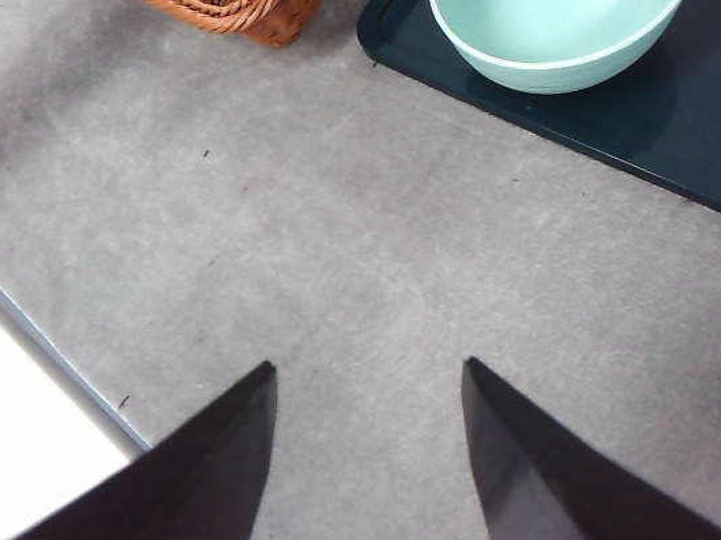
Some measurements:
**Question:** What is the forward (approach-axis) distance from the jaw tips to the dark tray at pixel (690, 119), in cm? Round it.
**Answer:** ~19 cm

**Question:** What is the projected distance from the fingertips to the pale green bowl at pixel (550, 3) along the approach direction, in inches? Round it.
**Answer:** ~10 in

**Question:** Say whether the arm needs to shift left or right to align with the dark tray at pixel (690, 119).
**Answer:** right

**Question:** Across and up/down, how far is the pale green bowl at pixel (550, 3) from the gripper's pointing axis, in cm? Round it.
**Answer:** 10 cm to the right and 7 cm up

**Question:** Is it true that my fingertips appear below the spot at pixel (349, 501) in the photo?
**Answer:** no

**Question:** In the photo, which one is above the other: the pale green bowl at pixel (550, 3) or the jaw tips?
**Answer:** the pale green bowl at pixel (550, 3)

